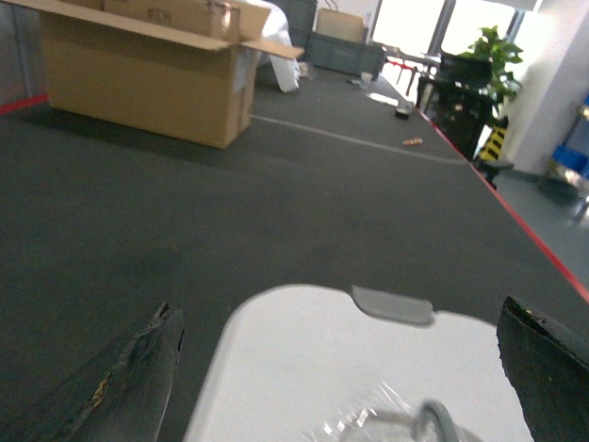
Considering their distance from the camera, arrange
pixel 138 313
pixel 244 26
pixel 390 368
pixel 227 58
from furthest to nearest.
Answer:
pixel 244 26, pixel 227 58, pixel 138 313, pixel 390 368

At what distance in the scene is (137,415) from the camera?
3.12 inches

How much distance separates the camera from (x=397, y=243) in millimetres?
734

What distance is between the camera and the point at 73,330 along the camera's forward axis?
0.419m

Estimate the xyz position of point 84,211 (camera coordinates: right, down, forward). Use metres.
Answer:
(-0.337, -0.015, 0.618)

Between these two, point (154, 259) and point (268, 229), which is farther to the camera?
point (268, 229)

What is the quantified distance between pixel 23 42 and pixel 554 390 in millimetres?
1265

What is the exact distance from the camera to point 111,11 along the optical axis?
880mm

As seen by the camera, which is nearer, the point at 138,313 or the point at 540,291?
the point at 138,313

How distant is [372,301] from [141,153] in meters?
0.718

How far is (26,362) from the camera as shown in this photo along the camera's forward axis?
376 millimetres

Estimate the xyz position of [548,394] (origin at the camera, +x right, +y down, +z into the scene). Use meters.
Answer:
(0.055, 0.037, 0.079)

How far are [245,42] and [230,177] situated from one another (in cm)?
31.8

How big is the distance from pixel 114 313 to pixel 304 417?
0.331 meters

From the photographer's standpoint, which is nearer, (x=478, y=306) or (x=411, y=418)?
(x=411, y=418)

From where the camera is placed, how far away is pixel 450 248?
29.81 inches

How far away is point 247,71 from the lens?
39.30 inches

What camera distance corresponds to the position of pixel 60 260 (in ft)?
1.677

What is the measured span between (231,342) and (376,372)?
92 mm

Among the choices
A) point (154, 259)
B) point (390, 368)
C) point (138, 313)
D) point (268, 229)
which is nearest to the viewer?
point (390, 368)

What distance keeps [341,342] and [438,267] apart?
499 mm

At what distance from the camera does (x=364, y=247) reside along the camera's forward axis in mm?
697

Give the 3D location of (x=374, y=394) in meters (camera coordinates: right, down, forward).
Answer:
(0.047, 0.101, 0.218)
